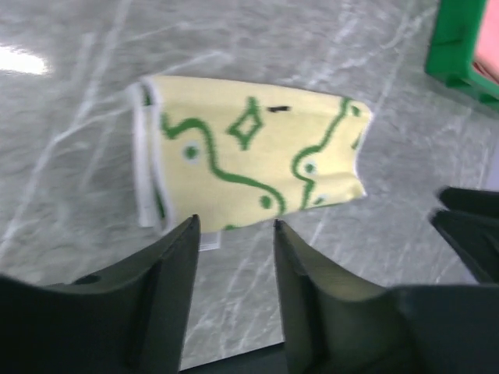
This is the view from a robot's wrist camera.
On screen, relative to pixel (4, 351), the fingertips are higher.
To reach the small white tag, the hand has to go left.
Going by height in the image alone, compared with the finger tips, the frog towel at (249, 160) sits higher.
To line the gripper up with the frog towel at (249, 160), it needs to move 0.6 cm right.
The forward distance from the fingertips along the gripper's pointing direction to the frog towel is 11.9 cm.
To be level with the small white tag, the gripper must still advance 6.6 cm.
